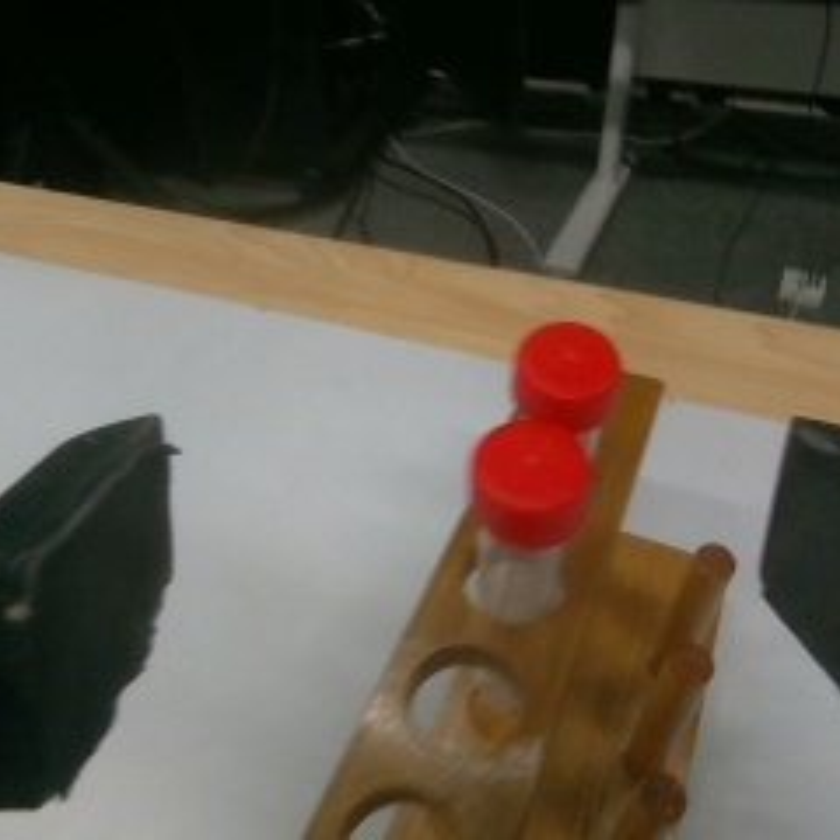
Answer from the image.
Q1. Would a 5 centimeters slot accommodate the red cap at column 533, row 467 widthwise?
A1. yes

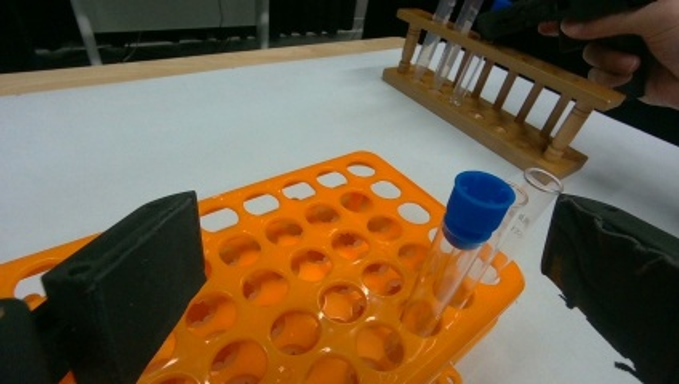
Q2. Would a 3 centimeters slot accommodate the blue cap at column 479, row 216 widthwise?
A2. yes

